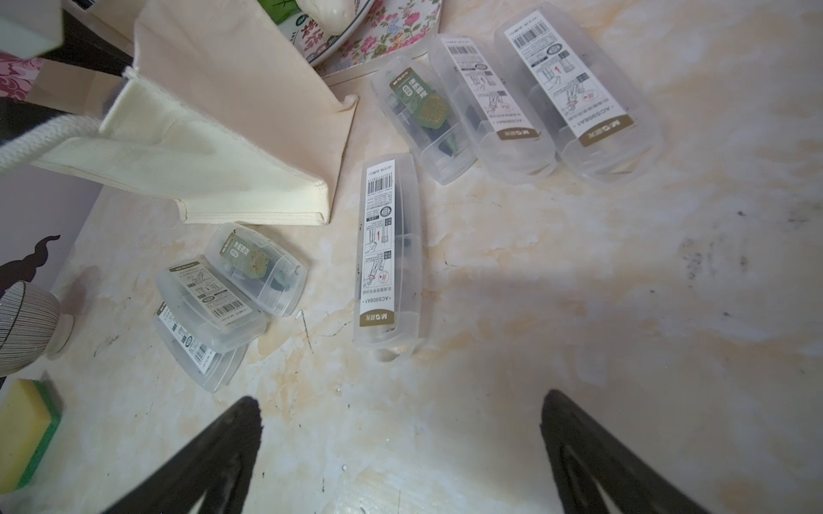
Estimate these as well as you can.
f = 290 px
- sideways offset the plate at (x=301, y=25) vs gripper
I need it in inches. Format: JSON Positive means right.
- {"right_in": -5}
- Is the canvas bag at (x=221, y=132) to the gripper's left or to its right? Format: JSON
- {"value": "left"}
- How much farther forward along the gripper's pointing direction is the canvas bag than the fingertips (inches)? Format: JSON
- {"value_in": 5}
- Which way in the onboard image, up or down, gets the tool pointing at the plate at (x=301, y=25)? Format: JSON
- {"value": "up"}
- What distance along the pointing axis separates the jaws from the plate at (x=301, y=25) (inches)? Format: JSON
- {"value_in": 16}
